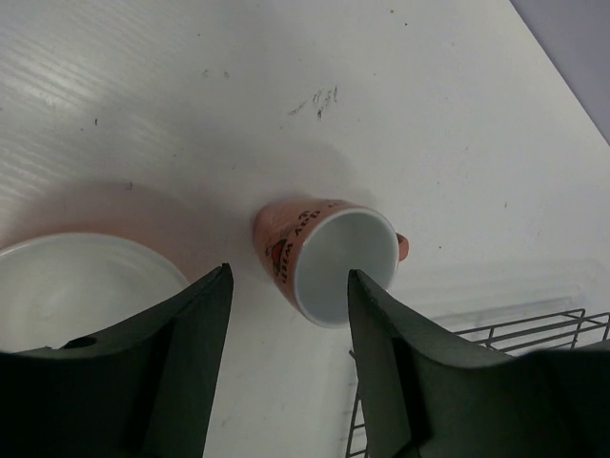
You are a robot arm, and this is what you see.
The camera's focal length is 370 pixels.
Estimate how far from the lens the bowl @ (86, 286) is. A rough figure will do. Its depth is about 213 mm.
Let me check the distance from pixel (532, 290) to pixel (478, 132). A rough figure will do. Best guess: 233 mm.
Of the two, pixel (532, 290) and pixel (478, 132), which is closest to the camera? pixel (478, 132)
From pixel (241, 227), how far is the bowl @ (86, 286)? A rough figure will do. Roughly 100 mm.
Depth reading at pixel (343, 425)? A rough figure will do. I'd say 352 mm.
